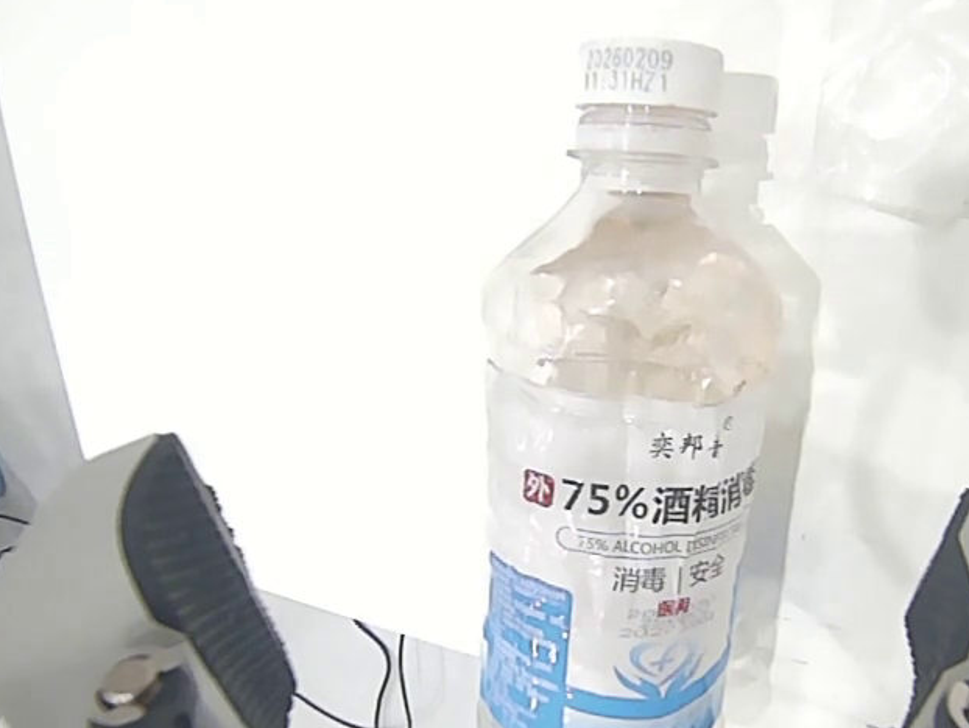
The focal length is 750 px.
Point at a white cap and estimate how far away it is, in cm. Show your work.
Position in the image: (670, 74)
Opposite edges: (580, 69), (722, 79)
Span in the image = √((722 − 580)² + (79 − 69)²) = 142 px
Physical span ≈ 2.8 cm
Depth = focal length × physical span ÷ span in the image = 750 × 2.8 ÷ 142 = 14.8 cm
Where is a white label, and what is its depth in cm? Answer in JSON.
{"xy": [614, 507], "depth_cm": 15.2}
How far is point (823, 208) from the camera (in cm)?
17.2
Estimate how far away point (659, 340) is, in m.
0.149
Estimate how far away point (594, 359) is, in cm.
14.8
